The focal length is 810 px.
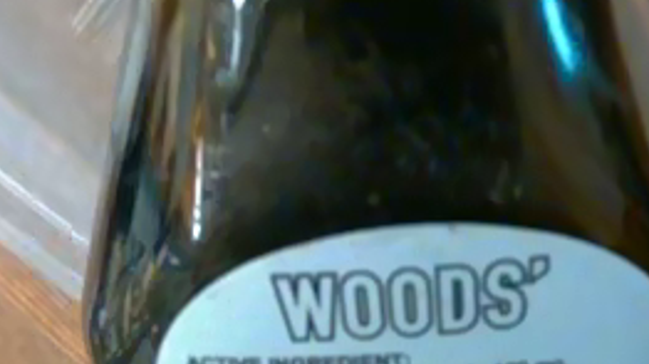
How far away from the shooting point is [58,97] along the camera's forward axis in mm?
329

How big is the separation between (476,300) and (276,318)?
1.5 cm

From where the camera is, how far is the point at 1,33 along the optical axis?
328 millimetres

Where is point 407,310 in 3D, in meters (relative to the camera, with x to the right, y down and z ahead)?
(0.006, 0.009, 0.057)

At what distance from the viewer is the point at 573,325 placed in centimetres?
5.7

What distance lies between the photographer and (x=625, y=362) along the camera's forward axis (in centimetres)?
5.8

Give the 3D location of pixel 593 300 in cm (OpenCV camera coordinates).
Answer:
(2.0, 0.9, 5.7)

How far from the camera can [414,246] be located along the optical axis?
0.185 feet

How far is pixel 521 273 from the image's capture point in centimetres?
5.6

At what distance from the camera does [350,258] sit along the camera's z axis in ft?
0.19

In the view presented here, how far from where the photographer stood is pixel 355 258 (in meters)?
0.06

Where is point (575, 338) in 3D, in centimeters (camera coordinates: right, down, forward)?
(1.8, 1.1, 5.7)

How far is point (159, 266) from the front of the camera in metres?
0.06
